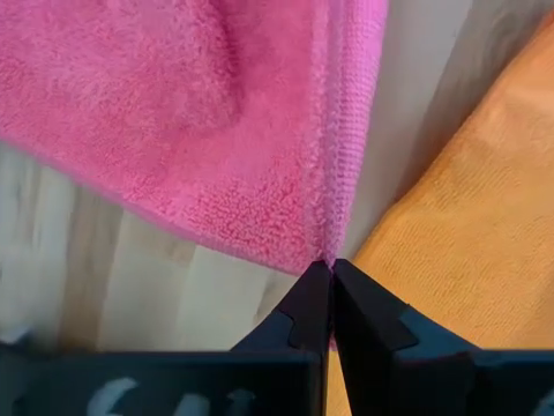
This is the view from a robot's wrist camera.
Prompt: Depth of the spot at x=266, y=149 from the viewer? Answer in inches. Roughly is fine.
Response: roughly 6 in

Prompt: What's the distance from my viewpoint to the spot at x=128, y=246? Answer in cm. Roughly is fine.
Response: roughly 21 cm

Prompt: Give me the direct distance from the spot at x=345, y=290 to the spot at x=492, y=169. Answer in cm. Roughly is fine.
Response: roughly 11 cm

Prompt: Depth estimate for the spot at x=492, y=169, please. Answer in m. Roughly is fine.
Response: roughly 0.16 m

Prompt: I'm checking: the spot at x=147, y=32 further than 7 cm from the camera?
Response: yep

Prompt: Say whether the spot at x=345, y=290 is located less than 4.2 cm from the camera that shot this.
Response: nope

